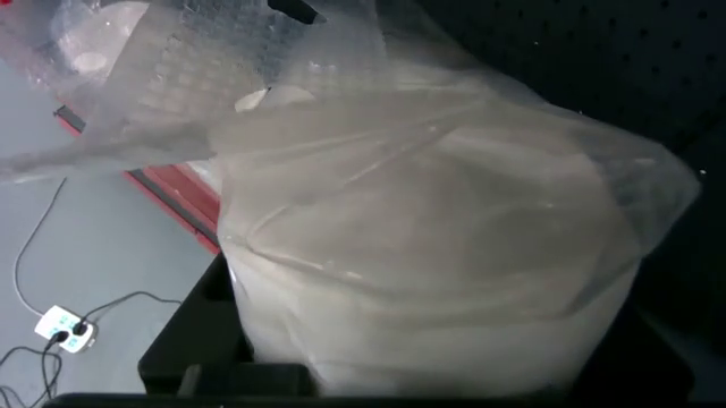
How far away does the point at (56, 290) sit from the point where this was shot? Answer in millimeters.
About 1262 millimeters from the camera.
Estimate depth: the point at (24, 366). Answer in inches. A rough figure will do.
46 inches, roughly.
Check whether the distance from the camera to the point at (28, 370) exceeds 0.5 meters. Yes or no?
yes
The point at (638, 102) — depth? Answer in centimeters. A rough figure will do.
Roughly 32 centimeters.
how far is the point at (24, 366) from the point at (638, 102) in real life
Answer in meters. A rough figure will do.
Somewhere around 1.69 meters.
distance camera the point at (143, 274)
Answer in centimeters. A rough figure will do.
134 centimeters from the camera.
